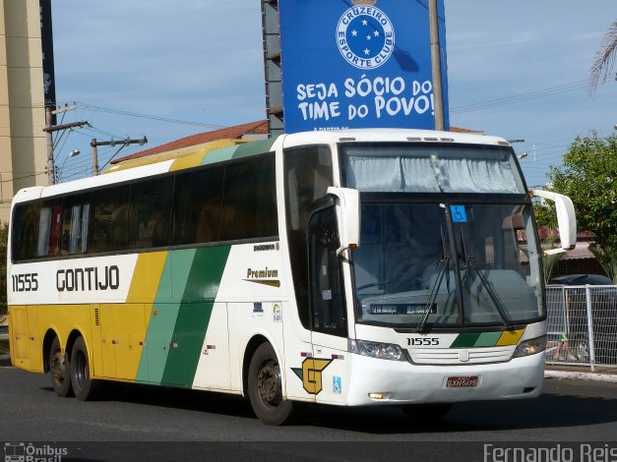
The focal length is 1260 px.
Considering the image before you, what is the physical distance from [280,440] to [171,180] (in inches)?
209

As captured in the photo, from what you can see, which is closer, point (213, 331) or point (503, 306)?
point (503, 306)

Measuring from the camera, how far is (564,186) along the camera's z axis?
113 feet

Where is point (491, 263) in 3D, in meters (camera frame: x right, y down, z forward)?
(1.96, 0.35, 13.44)

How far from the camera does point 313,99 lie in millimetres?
25029

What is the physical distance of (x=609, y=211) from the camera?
33.6 m

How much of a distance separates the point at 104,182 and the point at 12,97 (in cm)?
5118

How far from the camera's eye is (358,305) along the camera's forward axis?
12898mm

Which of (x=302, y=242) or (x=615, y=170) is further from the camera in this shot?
(x=615, y=170)

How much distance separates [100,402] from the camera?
19.4 meters

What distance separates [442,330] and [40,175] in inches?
2261

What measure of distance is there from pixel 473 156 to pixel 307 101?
446 inches

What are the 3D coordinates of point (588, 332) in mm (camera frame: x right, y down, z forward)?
(4768, 1732, 21336)

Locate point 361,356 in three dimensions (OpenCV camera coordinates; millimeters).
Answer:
(541, 1277, 12781)

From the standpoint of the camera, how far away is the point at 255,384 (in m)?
14.7

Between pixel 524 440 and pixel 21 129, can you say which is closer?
pixel 524 440

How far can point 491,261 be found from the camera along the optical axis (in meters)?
13.4

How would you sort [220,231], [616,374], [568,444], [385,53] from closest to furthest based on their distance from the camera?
[568,444] → [220,231] → [616,374] → [385,53]

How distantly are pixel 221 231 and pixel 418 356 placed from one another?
3.59 m

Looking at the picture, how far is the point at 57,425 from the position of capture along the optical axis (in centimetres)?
1502

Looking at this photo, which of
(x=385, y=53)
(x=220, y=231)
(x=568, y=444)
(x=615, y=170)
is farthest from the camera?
(x=615, y=170)

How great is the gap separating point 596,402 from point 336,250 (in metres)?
5.47

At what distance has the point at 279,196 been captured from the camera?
46.0 ft
